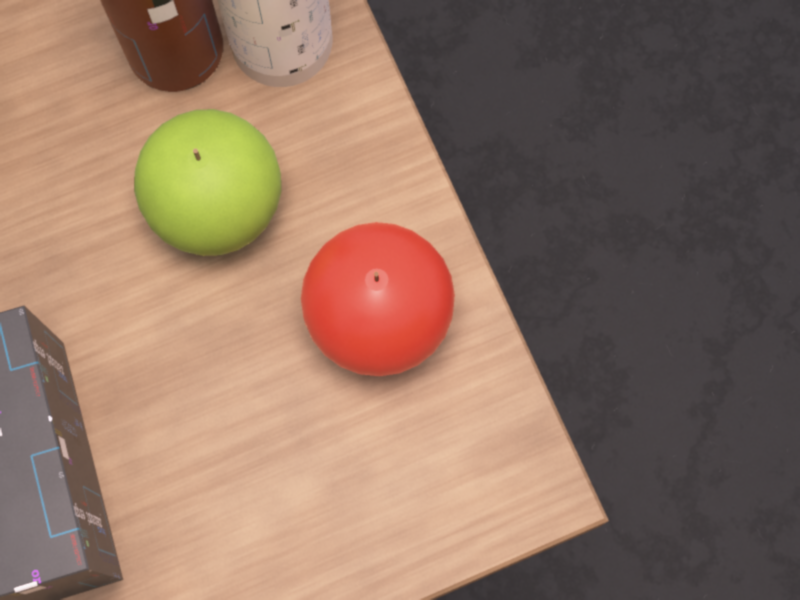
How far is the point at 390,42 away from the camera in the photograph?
5.138 feet

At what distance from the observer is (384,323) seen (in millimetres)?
633

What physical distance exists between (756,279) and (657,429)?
0.205 meters

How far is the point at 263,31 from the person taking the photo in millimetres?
670

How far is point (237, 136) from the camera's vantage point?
0.660m

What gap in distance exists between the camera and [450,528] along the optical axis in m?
0.673

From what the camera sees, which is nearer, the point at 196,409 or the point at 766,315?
the point at 196,409

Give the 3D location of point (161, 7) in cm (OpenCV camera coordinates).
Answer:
(-11.3, -13.9, 63.9)

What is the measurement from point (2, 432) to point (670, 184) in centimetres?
105.1

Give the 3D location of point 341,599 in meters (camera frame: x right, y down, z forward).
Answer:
(-0.029, 0.148, 0.664)

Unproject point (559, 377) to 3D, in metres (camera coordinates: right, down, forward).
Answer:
(0.173, 0.084, 1.462)

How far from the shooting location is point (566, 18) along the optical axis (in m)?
1.574

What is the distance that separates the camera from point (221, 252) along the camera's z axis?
2.223ft

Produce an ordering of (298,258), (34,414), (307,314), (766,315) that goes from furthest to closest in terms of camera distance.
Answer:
(766,315) → (298,258) → (307,314) → (34,414)

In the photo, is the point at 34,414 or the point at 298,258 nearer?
the point at 34,414

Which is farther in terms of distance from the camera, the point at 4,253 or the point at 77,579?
the point at 4,253

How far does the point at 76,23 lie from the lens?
29.33 inches

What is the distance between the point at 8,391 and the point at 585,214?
3.241ft

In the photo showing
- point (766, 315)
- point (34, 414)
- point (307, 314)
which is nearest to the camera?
point (34, 414)

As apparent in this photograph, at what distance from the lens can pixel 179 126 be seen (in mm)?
661

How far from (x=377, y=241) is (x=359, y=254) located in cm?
1.1

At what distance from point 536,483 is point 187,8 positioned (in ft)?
0.957

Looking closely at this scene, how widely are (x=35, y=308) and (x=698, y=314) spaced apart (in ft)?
3.068
